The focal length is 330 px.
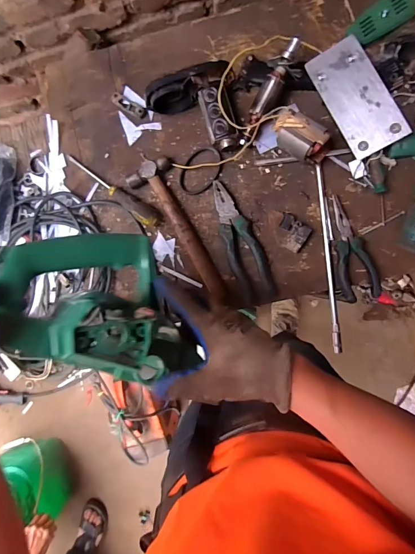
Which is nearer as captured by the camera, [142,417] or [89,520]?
[142,417]

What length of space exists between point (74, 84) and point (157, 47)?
15.4 cm

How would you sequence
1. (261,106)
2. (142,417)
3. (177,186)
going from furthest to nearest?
1. (142,417)
2. (177,186)
3. (261,106)

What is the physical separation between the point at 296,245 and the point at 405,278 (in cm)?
97.2

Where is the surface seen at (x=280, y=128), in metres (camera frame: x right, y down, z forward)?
(0.104, -0.214, 0.465)

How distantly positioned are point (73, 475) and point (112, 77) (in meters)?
1.568

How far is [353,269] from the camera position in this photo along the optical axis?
0.501 meters

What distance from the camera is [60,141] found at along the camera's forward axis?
1.768 feet

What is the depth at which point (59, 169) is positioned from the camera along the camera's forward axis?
54.4 cm

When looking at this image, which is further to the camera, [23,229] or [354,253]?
[23,229]

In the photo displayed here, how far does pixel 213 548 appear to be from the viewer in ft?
1.007

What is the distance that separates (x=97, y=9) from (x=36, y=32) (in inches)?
5.33

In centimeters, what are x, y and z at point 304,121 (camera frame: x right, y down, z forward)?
(13.5, -21.7, 45.1)

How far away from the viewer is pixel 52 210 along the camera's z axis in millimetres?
547

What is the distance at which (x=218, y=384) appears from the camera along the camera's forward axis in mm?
332

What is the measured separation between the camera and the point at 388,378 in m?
1.337

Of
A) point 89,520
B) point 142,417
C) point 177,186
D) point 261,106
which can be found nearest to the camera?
point 261,106

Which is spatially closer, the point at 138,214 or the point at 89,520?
the point at 138,214

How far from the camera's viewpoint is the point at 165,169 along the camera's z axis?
0.522 m

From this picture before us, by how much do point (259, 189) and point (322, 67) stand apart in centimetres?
19.8

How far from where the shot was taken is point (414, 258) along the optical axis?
490 millimetres

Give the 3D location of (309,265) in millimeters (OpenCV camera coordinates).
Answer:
(154, -20, 508)

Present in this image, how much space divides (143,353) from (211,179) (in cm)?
31.3
